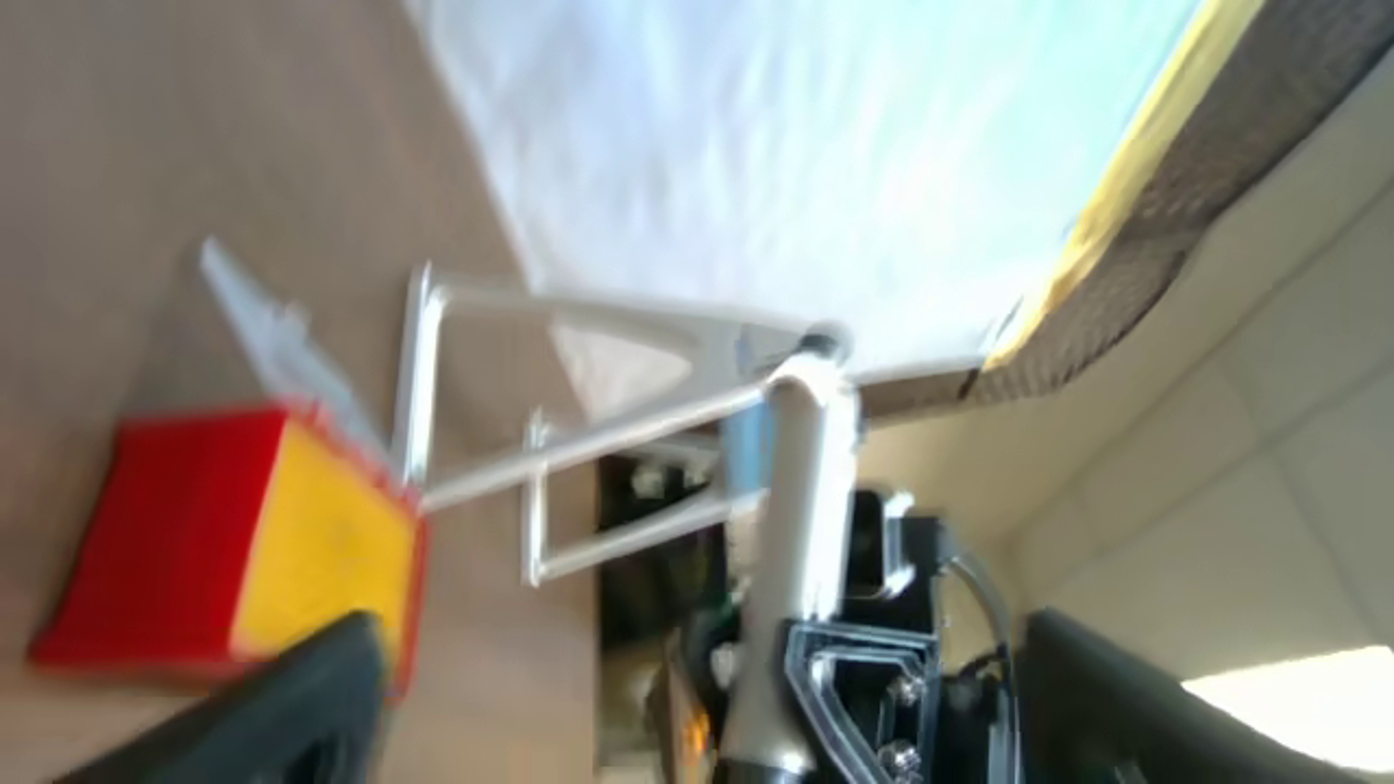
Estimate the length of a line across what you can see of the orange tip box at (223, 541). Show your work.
Real size ≈ 12.8 cm
Edge pixels: (87, 533), (424, 555)
Size in the image = sqrt((424 - 87)^2 + (555 - 533)^2) = 338 px
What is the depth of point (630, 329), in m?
0.461
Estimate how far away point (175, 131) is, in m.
0.278
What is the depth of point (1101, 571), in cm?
255.2
